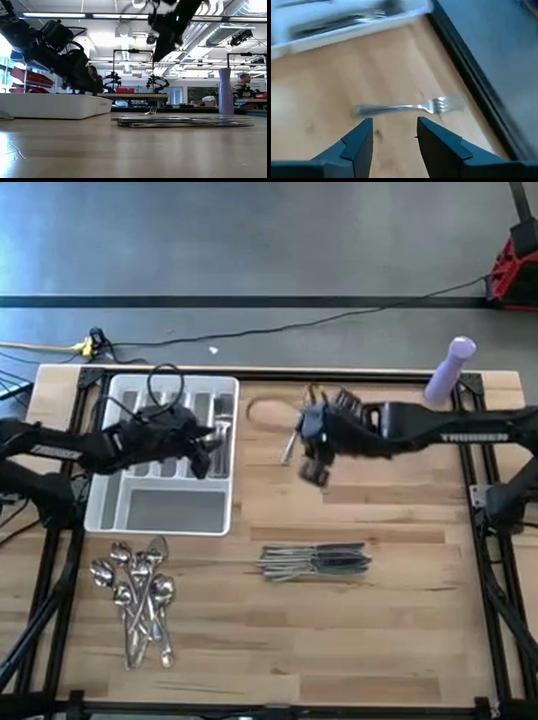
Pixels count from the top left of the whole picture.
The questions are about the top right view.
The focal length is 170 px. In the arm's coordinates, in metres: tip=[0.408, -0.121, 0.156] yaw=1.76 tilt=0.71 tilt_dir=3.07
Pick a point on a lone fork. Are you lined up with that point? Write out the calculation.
Lone fork: at (407, 107)
Spot straight below the gripper: (364, 141)
Offset right in the image ≈ 0.072 m
Offset up in the image ≈ 0.058 m
Image right, in the arm's axes = (cos(yaw), sin(yaw)) = (cos(1.76), sin(1.76)) = (-0.188, 0.982)
Image up, in the arm's axes = (-sin(yaw), cos(yaw)) = (-0.982, -0.188)
Move = offset right · image right + offset up · image up = 0.072 · (-0.188, 0.982) + 0.058 · (-0.982, -0.188) = (-0.070, 0.060) m
New position = tip + move = (0.408, -0.121) + (-0.070, 0.060) = (0.338, -0.061) m
Distance to move = √((-0.070)² + 0.060²) = 0.092 m
Lined up (within 0.02 m)? 0.092 ≥ 0.02, so no
